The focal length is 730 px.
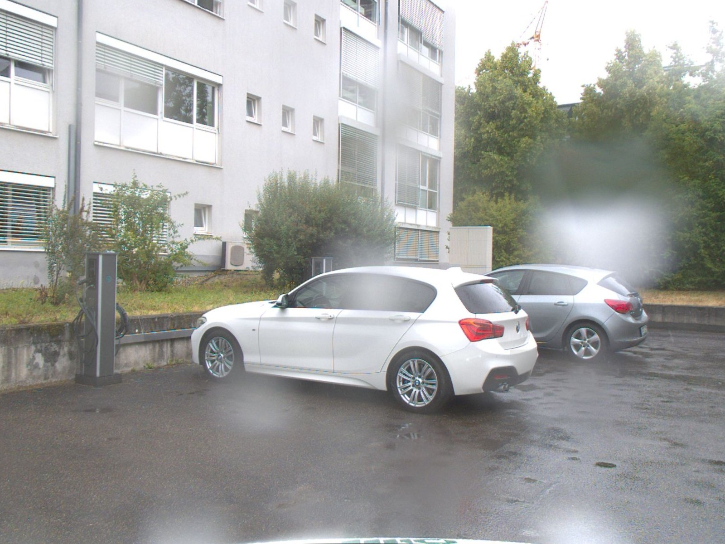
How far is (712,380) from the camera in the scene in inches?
401

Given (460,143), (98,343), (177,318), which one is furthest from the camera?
(460,143)

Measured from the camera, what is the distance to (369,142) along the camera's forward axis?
1039 inches

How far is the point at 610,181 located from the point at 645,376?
16610 millimetres

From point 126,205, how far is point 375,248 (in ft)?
17.4

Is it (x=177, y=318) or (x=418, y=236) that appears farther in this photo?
(x=418, y=236)

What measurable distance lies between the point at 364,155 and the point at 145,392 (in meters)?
20.1

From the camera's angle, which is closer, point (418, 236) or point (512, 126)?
point (418, 236)

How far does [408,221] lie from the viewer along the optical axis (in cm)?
2978

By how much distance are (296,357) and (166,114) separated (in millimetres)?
14533

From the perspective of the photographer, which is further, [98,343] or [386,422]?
[98,343]

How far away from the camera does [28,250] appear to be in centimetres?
1439

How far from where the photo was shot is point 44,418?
684 cm

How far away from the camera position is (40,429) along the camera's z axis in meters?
6.38

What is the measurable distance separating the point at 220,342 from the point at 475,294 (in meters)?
3.20

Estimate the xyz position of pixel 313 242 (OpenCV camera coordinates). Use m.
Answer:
(-1.04, -0.59, 15.57)

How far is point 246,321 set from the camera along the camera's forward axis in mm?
8656

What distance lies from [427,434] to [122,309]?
5273 millimetres

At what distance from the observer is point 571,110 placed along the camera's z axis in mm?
50656

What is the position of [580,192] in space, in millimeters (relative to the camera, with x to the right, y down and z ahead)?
(11856, -4097, 39827)

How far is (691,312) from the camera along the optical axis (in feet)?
52.3

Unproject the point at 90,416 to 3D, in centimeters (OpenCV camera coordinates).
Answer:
(-257, 131, 694)

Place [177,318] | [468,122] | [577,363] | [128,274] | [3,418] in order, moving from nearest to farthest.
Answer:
[3,418] < [177,318] < [577,363] < [128,274] < [468,122]
